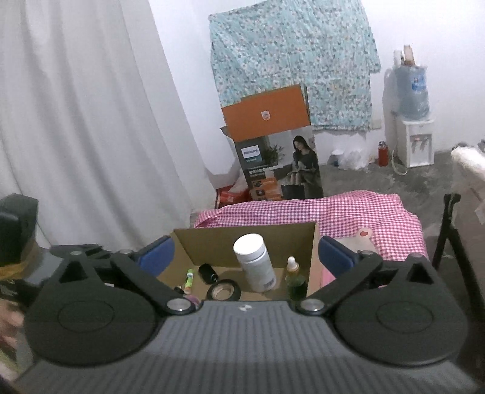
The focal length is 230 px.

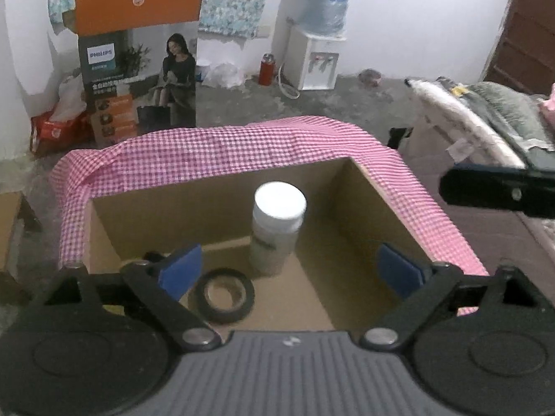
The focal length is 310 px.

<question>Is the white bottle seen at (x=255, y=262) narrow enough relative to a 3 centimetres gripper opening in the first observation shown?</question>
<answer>no</answer>
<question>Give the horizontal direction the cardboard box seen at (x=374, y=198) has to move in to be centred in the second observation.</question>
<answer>left</answer>
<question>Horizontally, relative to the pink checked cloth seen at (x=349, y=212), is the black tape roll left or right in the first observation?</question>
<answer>left</answer>
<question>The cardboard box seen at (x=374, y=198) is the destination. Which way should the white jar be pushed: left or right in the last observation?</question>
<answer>right</answer>
